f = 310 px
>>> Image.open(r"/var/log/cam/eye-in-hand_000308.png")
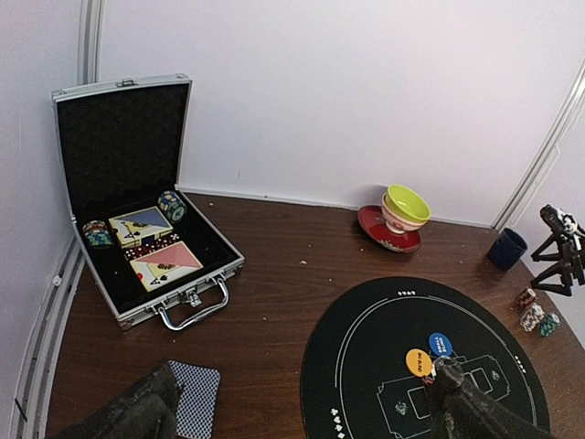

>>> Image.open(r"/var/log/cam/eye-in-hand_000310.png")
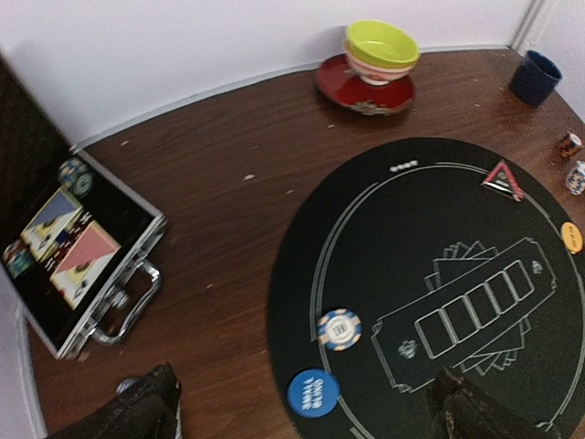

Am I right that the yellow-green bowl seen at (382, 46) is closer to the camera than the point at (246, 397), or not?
no
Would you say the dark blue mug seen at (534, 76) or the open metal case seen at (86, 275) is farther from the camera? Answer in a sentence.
Of the dark blue mug seen at (534, 76) and the open metal case seen at (86, 275), the one with the larger depth is the dark blue mug.
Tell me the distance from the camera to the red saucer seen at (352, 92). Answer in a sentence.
From the viewpoint of this photo, the red saucer seen at (352, 92) is 43.9 cm away.
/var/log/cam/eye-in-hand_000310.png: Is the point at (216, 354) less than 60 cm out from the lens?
yes
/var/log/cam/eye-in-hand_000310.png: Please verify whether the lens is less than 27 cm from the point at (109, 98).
no
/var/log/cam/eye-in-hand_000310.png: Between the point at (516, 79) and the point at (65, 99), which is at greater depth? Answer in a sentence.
Given the point at (516, 79) and the point at (65, 99), the farther one from the lens is the point at (516, 79).
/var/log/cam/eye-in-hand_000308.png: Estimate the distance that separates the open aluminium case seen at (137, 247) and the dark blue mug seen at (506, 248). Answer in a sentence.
The straight-line distance between the open aluminium case seen at (137, 247) and the dark blue mug seen at (506, 248) is 82.7 cm.
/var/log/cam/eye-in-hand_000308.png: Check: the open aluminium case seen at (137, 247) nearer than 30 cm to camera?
no
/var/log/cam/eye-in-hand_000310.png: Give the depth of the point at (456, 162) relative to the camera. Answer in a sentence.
Relative to the camera, the point at (456, 162) sits at a depth of 39.0 cm.
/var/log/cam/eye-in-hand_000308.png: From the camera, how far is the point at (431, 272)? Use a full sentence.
The distance from the camera to the point at (431, 272) comes out to 61.0 cm.
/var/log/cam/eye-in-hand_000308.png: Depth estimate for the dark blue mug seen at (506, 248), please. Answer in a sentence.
The estimated depth of the dark blue mug seen at (506, 248) from the camera is 68.0 cm.
